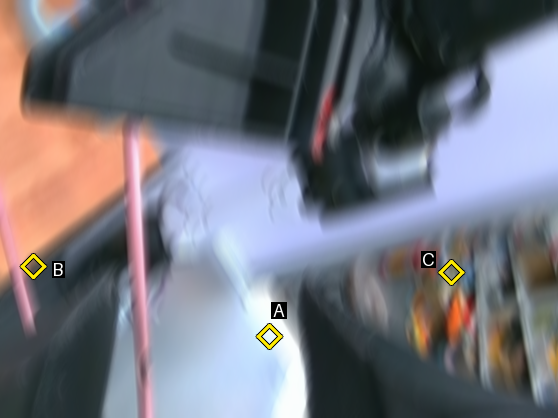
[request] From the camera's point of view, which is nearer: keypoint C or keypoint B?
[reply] From the camera's viewpoint, the closer of keypoint C and keypoint B is keypoint B.
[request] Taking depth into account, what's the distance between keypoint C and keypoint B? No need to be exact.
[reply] Straight-line distance, keypoint C to keypoint B: 508 centimeters.
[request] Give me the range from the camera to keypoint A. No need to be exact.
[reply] From the lens, keypoint A is about 106 centimeters away.
